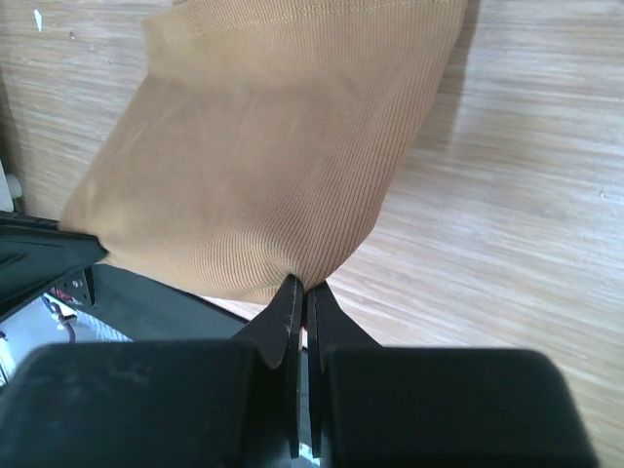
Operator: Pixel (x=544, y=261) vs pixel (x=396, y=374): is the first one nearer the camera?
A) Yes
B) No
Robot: B) No
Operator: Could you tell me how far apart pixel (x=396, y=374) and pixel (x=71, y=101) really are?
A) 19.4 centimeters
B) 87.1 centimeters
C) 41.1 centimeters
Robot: C) 41.1 centimeters
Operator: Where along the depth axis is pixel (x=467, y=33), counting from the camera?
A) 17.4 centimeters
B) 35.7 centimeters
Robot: A) 17.4 centimeters
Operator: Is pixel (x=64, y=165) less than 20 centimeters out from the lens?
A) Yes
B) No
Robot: B) No
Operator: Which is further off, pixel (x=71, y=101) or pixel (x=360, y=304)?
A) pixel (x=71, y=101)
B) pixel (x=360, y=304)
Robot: A) pixel (x=71, y=101)
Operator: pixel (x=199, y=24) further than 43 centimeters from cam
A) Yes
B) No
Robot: B) No
